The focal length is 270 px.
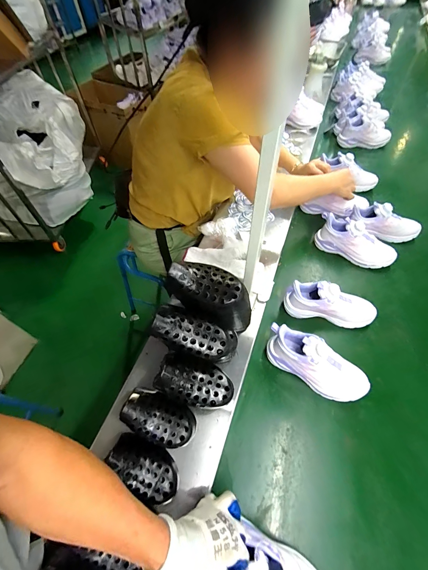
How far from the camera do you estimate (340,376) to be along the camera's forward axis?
0.546 meters

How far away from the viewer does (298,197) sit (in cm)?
67.9

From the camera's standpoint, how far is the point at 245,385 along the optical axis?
59.5cm

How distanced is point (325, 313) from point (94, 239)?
203.9 cm

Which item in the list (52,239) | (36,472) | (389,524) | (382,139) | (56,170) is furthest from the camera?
(52,239)

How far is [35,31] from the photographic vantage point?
1.512 metres

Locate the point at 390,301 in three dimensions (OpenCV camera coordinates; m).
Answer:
(0.479, 0.044, 0.722)

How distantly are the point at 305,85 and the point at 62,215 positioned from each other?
1629 mm

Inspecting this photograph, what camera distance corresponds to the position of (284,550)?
0.419m

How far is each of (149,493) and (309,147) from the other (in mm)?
1245

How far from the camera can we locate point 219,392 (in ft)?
1.531

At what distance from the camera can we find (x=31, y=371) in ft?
6.344

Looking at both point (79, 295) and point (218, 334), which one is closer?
point (218, 334)

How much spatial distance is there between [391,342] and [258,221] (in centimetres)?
48.9

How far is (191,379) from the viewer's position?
18.37 inches

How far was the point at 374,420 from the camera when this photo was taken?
55.6cm

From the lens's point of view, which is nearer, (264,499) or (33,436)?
(33,436)

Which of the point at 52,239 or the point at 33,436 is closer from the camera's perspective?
the point at 33,436

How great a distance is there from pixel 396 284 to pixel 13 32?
2314 millimetres

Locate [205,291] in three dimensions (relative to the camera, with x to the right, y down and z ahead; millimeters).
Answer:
(-16, 13, 483)

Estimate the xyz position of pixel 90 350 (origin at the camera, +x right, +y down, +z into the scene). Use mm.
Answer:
(-899, 474, 1942)

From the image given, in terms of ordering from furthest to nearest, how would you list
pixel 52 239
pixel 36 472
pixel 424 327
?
pixel 52 239, pixel 424 327, pixel 36 472

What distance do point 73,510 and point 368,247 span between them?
2.663 feet
